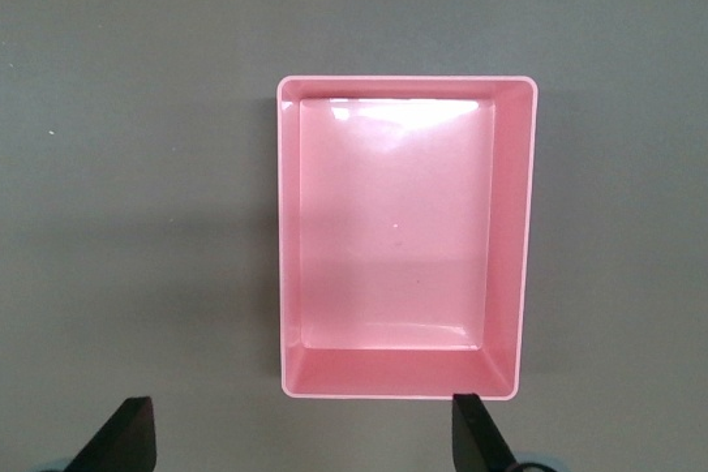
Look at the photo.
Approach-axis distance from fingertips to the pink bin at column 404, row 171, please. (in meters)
0.421 m or so.

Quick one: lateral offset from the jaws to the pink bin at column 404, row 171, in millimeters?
It's 92 mm right.

